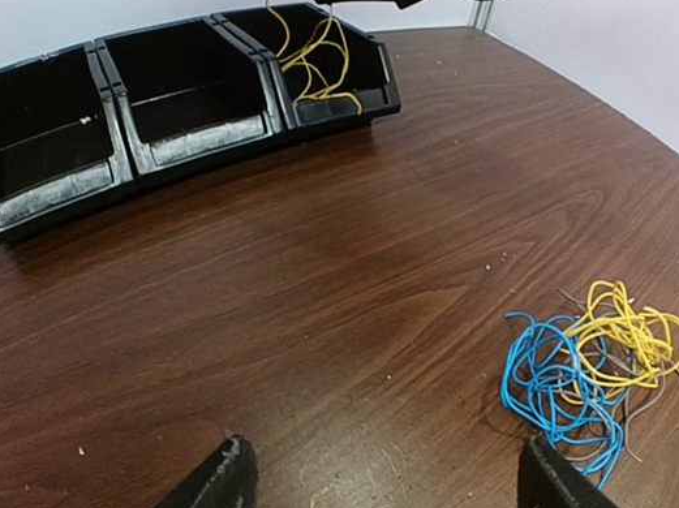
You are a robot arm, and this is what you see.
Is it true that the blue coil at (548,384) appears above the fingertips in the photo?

Yes.

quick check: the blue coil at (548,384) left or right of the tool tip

Right.

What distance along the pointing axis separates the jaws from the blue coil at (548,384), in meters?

Roughly 0.113 meters.

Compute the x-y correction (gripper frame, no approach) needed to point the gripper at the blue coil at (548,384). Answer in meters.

0.094 meters right, 0.088 meters down.

